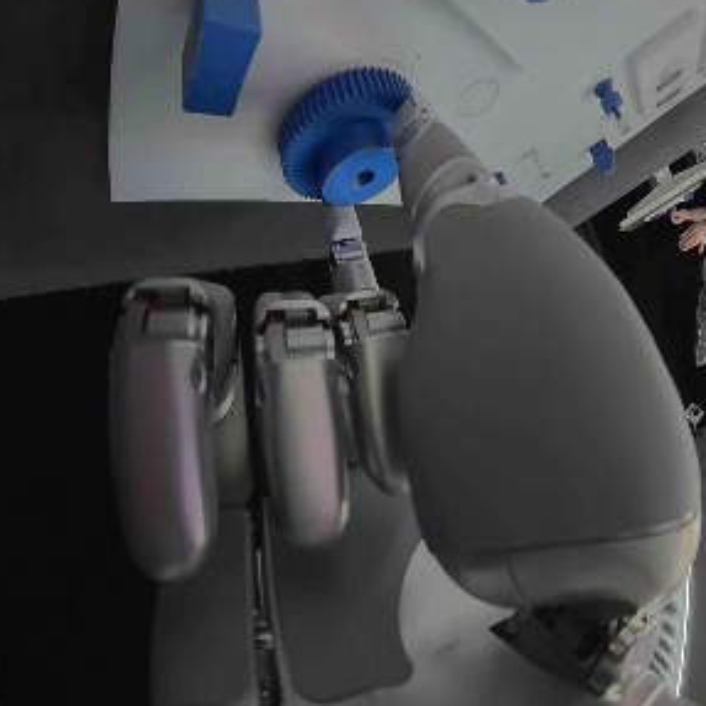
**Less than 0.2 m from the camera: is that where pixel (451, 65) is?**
Yes

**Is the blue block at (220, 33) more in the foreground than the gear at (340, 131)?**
Yes

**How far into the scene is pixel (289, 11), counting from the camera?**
I'd say 0.073 m.

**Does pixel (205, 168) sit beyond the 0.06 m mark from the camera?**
Yes

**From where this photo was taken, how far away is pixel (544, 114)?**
The camera is 0.154 m from pixel (544, 114).

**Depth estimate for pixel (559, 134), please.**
Around 0.181 m.

